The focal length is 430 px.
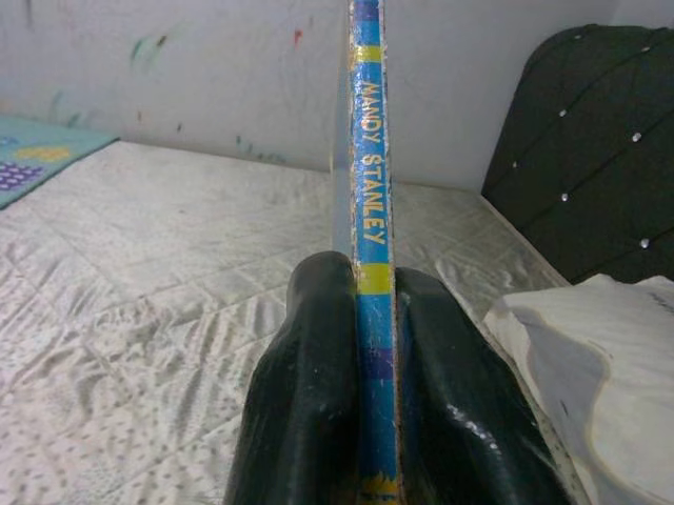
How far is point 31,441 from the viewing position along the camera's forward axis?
45.1cm

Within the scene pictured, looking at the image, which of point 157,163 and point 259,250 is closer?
point 259,250

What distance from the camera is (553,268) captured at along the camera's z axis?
1042mm

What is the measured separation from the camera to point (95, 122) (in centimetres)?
129.3

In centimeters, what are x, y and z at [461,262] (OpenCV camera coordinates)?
(27.9, 2.9, 99.3)

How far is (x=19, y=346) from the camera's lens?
1.826ft

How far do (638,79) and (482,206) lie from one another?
1.742ft

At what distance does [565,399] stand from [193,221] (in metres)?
0.765

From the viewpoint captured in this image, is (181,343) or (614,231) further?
(614,231)

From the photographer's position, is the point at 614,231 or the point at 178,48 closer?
the point at 614,231

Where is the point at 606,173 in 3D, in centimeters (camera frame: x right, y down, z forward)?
(57.2, -16.7, 92.3)

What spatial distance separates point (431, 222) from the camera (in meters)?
1.163

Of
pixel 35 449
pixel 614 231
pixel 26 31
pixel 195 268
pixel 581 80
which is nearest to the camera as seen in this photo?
pixel 35 449

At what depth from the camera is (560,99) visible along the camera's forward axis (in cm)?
109.4

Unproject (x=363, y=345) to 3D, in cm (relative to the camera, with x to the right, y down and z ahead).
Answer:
(0.4, 1.7, 7.5)

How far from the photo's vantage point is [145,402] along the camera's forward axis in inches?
20.29

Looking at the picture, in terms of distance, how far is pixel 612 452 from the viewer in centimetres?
47.2

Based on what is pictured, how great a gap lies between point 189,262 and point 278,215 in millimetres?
295

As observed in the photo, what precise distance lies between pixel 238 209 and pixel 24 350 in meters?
0.549

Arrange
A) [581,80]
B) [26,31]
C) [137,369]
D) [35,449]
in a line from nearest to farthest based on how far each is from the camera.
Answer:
[35,449]
[137,369]
[581,80]
[26,31]

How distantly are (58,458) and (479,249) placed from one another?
0.924 meters

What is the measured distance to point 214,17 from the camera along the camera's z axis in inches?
46.91

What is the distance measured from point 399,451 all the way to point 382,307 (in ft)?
0.079
